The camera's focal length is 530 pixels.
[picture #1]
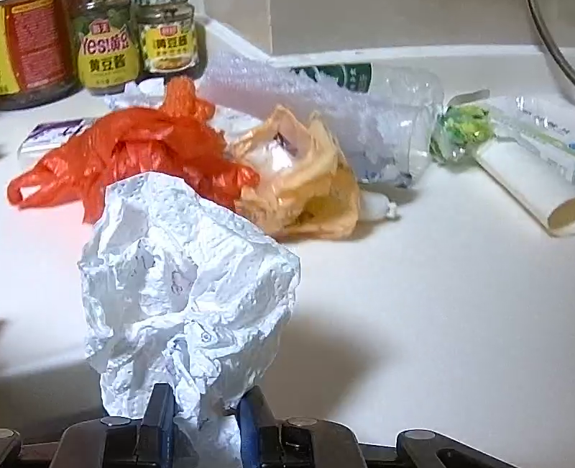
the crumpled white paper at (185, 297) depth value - 0.14 m
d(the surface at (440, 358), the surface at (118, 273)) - 0.16 m
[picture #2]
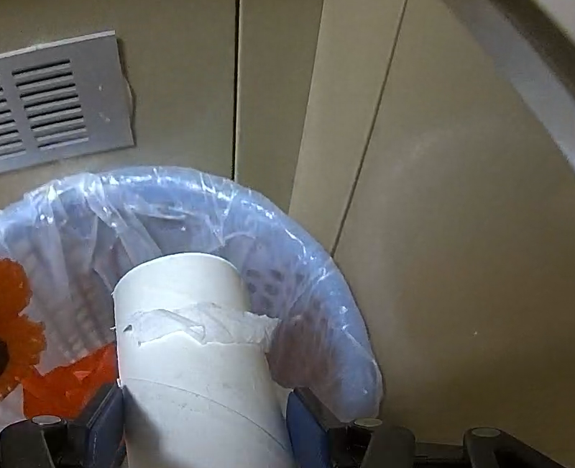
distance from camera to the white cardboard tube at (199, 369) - 0.14 m
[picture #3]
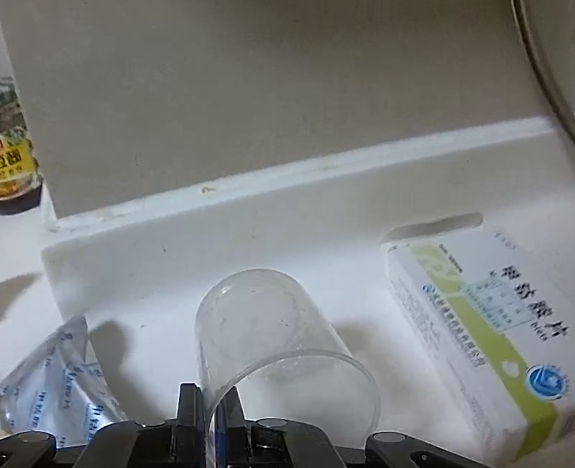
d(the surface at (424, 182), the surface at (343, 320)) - 0.09 m
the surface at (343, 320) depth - 0.26 m
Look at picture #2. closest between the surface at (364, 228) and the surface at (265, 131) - the surface at (364, 228)
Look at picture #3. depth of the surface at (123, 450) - 0.08 m
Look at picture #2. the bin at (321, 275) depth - 0.28 m
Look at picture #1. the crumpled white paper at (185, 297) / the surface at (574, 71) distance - 0.53 m
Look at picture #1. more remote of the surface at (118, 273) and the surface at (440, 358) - the surface at (440, 358)
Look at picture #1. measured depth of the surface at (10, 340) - 0.25 m
